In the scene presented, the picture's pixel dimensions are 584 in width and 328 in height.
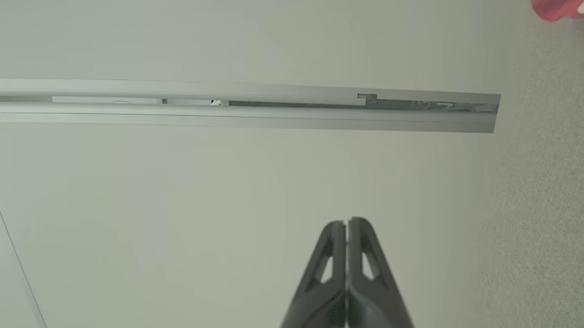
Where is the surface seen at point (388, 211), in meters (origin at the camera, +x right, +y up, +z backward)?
(0.191, -0.094, -0.743)

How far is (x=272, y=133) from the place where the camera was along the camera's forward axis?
742mm

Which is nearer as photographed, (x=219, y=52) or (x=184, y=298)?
(x=219, y=52)

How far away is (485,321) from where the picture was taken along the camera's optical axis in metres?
0.36

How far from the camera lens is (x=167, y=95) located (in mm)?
756

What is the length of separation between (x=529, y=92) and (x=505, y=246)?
133mm

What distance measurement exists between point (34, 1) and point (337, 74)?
0.54 m

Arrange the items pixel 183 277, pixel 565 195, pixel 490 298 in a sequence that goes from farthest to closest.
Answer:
pixel 183 277 → pixel 490 298 → pixel 565 195

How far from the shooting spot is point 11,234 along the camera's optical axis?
93.7 cm

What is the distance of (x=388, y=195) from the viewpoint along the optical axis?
28.85 inches

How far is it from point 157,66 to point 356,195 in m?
0.43

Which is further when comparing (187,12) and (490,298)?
(187,12)

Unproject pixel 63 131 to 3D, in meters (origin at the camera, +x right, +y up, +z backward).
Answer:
(-0.443, 0.061, -0.820)

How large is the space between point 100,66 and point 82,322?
25.56 inches

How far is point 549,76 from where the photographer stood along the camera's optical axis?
259 mm

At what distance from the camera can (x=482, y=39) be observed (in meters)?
0.61

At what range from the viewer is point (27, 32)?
2.503 feet

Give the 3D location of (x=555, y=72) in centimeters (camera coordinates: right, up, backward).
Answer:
(18.1, 6.4, -25.0)

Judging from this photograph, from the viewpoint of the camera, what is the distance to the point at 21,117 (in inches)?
32.24

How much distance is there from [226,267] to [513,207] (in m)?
0.68

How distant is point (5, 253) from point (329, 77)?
0.86m

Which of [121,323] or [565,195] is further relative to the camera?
[121,323]

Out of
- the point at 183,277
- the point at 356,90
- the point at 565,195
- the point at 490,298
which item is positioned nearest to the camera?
the point at 565,195
